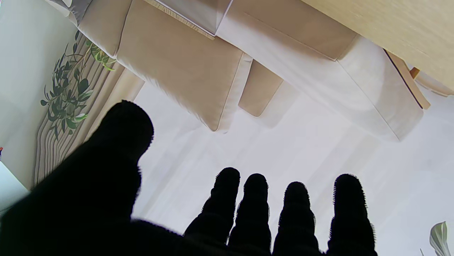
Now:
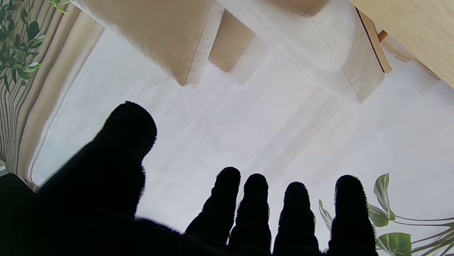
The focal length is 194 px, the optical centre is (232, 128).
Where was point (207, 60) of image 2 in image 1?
[237, 106]
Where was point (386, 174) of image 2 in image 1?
[443, 222]
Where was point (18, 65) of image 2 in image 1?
[68, 116]
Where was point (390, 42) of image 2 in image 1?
[424, 78]
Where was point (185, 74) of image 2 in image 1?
[216, 121]
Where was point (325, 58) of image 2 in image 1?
[356, 98]
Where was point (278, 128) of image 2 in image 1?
[313, 169]
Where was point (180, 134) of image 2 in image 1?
[211, 177]
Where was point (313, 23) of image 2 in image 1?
[340, 66]
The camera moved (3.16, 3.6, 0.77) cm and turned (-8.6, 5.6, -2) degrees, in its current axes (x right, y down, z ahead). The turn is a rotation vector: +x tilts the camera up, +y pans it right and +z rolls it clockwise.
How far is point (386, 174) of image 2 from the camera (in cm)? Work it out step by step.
In image 1: (443, 222)
Lens distortion: too large to triangulate
Estimated depth ≈ 45.7 cm
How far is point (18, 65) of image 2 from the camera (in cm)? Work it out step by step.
In image 1: (68, 116)
Lens distortion: too large to triangulate
Estimated depth ≈ 57.9 cm
